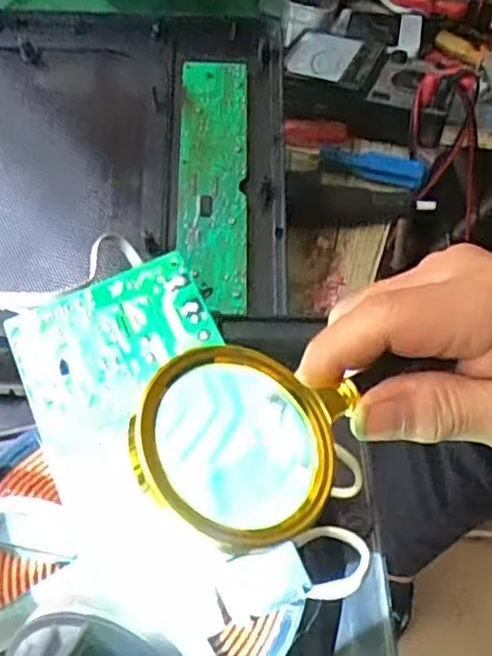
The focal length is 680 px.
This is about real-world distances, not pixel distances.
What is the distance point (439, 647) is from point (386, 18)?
0.725 metres

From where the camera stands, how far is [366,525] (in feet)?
1.089

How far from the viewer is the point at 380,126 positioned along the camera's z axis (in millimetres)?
625

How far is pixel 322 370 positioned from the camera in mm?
246

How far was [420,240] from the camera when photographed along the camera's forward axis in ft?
3.320

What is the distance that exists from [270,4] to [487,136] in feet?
1.102

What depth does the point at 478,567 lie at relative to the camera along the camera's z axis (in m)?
0.845

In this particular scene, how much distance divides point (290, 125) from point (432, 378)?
17.14 inches

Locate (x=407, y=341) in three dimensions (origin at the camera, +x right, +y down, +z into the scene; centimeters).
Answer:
(5.7, 0.5, 23.9)

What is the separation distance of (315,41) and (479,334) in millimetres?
551

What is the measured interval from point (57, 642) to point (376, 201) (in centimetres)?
43.5

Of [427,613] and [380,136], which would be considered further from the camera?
[427,613]

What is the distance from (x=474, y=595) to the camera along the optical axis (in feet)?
2.707

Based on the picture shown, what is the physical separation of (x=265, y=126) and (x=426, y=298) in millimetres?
303

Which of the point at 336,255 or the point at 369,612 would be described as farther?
the point at 336,255

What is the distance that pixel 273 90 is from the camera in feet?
1.698

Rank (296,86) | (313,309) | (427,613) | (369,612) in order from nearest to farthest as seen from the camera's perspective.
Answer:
(369,612) < (313,309) < (296,86) < (427,613)

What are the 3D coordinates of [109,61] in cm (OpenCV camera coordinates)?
(-10.1, -19.5, 52.2)

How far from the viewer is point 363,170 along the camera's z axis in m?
0.602

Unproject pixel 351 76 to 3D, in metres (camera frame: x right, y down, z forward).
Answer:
(0.093, -0.221, 0.622)

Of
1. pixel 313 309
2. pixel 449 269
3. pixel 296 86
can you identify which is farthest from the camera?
pixel 296 86

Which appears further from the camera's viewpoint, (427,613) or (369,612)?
(427,613)

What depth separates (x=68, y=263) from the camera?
0.469m
